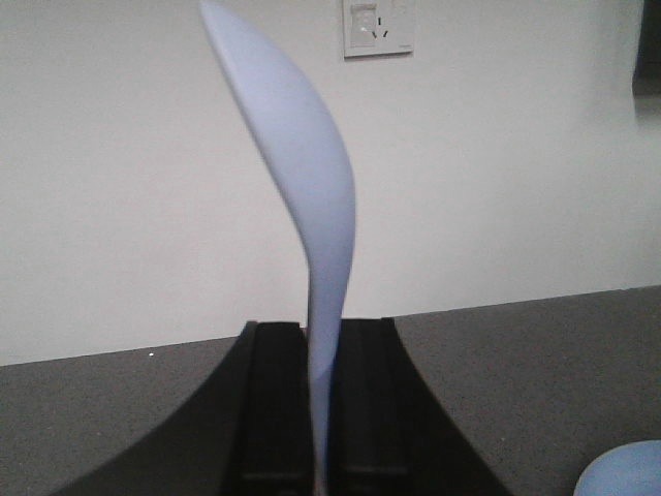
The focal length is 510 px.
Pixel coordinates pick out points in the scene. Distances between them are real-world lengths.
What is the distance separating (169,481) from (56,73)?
2.033 ft

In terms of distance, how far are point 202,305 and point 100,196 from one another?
193 mm

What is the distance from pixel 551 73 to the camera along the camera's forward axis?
65.8 cm

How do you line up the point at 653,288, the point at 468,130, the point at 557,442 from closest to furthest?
the point at 557,442 → the point at 468,130 → the point at 653,288

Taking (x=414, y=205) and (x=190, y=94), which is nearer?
(x=190, y=94)

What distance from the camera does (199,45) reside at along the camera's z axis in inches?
23.25

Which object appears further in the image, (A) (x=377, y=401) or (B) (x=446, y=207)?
(B) (x=446, y=207)

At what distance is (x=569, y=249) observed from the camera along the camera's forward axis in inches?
29.43

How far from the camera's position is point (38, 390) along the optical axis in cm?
62.4

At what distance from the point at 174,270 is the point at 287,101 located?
61.4 centimetres

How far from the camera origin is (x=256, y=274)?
0.691 meters

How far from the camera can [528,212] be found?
71.8 cm

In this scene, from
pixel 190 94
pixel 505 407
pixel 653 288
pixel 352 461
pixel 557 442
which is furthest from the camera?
pixel 653 288

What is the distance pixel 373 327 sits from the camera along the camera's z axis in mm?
116

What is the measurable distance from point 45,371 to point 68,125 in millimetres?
316

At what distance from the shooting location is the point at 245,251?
26.67 inches

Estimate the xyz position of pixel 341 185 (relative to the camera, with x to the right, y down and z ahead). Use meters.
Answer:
(0.004, -0.008, 0.093)

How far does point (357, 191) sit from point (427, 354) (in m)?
0.227

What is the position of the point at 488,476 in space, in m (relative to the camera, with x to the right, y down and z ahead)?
(0.023, 0.034, 0.070)

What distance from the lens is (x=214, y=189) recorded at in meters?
0.645

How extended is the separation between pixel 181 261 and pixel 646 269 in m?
0.685

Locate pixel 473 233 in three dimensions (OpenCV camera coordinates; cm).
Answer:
(21.7, 0.7, 71.7)

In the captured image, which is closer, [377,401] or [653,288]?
[377,401]
